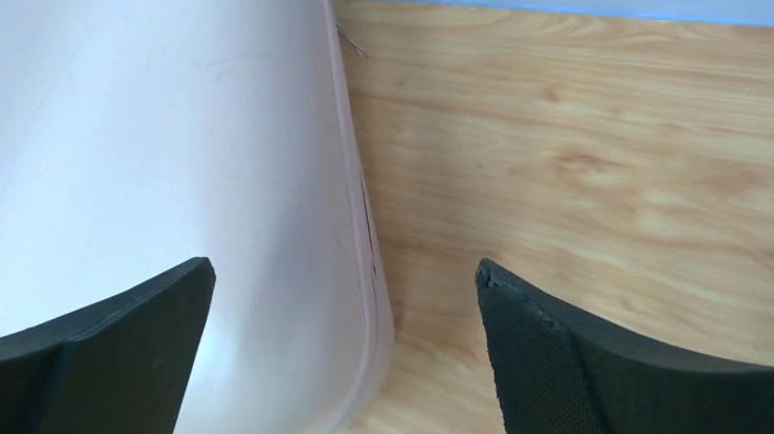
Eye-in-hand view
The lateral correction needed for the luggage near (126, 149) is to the left.
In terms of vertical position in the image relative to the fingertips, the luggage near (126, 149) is further up.
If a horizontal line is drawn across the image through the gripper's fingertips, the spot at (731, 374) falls below it.
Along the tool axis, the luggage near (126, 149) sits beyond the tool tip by 118 mm.
